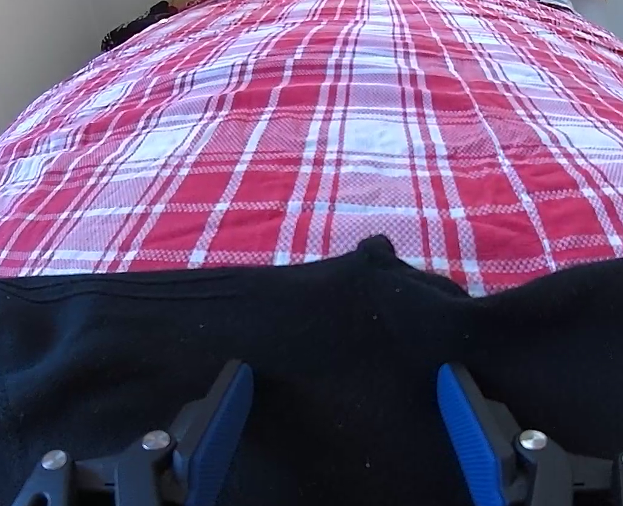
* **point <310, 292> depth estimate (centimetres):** 12.9
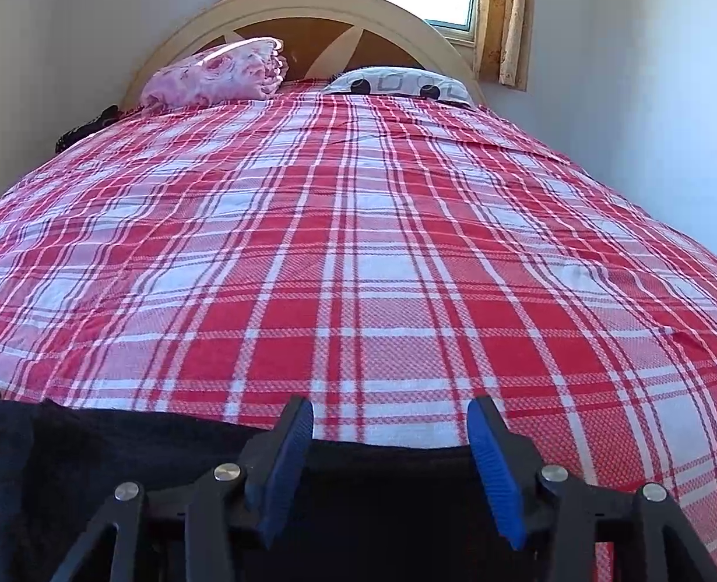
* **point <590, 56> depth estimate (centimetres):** 140.2
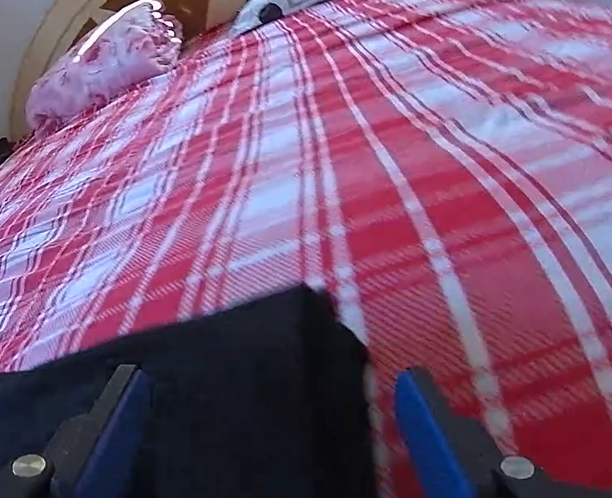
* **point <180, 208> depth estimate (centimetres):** 40.8
